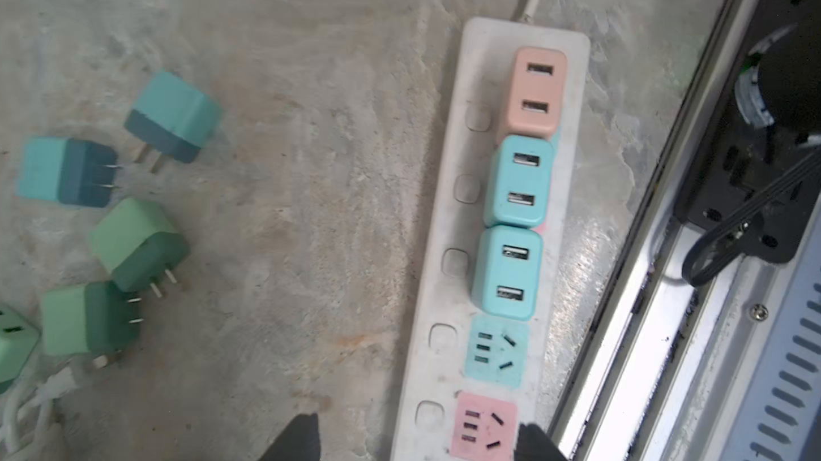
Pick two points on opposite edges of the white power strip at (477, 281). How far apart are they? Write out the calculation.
Actual span ≈ 7.8 cm
Edges: (421, 273), (553, 292)
Apparent span = sqrt((553 - 421)^2 + (292 - 273)^2) = 133 px
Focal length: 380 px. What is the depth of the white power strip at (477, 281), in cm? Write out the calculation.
Distance from the camera = focal length * actual span / apparent span = 380 * 7.8 / 133 = 22.3 cm
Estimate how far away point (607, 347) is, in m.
0.24
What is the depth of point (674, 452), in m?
0.23
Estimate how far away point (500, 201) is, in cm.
18.3
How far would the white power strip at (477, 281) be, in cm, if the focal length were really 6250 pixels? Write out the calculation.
Distance from the camera = focal length * actual span / apparent span = 6250 * 7.8 / 133 = 366.5 cm
